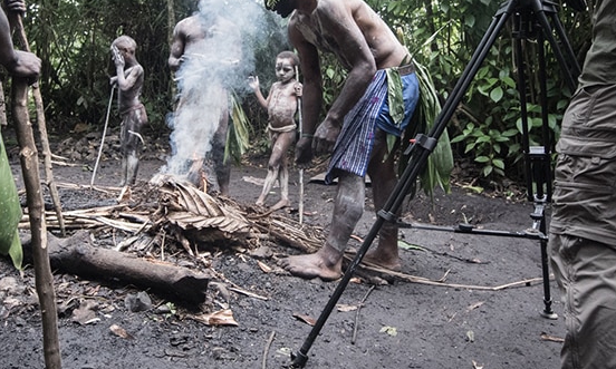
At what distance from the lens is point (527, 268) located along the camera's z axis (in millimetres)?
4278

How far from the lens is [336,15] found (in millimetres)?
3337

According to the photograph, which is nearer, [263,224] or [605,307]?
[605,307]

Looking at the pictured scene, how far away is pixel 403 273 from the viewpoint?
386 centimetres

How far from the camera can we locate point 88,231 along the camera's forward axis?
12.3 ft

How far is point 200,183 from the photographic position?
5217 millimetres

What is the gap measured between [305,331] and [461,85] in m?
1.47

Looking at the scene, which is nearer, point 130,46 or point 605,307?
point 605,307

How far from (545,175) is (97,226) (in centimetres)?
275

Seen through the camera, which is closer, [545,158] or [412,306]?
[545,158]

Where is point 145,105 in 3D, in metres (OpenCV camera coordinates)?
(-2.46, -1.21, 8.44)

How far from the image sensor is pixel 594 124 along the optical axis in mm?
1734

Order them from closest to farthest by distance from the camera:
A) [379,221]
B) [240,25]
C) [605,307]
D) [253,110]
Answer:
[605,307] → [379,221] → [240,25] → [253,110]

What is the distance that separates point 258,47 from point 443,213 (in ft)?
11.4

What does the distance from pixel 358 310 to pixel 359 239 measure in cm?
136

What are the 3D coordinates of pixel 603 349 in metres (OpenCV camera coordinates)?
(0.81, 0.44, 1.71)

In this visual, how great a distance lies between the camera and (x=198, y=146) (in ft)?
19.1

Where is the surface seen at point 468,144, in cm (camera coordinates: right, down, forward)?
(175, -47, 640)

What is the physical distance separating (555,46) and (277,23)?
5.92 m

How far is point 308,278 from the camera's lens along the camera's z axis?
3596mm

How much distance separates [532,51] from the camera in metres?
5.97

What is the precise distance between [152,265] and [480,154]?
169 inches

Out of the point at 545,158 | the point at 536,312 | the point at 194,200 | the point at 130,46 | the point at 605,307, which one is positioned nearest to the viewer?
the point at 605,307
